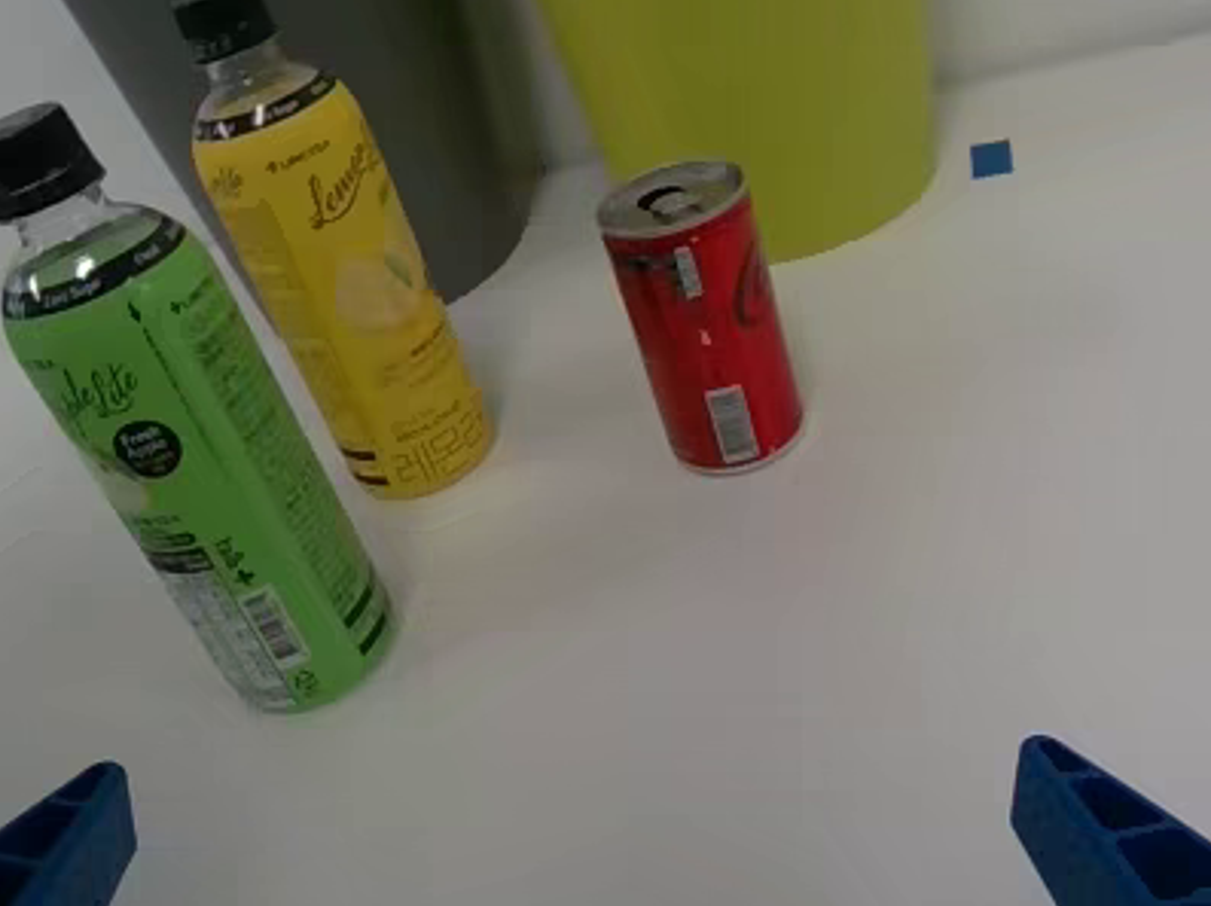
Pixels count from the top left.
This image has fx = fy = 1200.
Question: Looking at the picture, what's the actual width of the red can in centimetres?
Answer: 4.8cm

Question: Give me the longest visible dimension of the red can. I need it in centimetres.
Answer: 11.2cm

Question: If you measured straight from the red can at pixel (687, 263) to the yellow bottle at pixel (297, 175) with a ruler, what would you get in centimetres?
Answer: 14.1cm

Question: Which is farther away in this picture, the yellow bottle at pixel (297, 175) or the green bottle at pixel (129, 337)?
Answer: The yellow bottle

